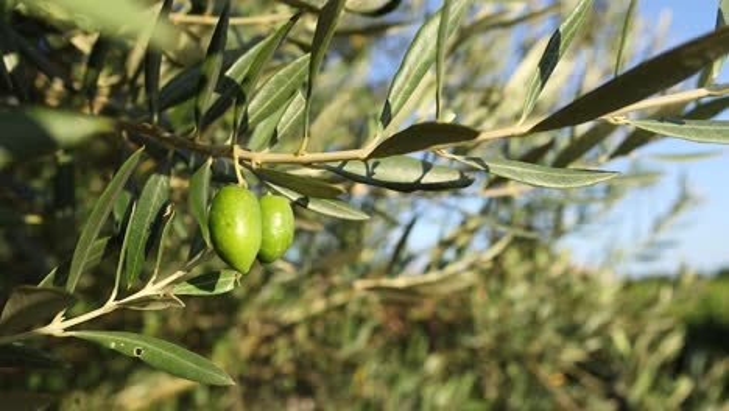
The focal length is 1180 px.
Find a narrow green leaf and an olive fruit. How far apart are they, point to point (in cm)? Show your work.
Narrow green leaf: at (161, 355), depth ≈ 36.6 cm
Olive fruit: at (235, 226), depth ≈ 34.0 cm
Difference across the image ≈ 4.8 cm
Depth difference = 36.6 - 34.0 = 2.6 cm
Straight-line distance = √(difference across the image² + depth difference²) = √(4.8² + 2.6²) = 5.5 cm
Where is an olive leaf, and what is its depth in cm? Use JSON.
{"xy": [539, 173], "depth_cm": 36.9}
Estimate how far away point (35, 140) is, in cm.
25.0
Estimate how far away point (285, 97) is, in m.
0.40
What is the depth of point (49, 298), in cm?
31.7
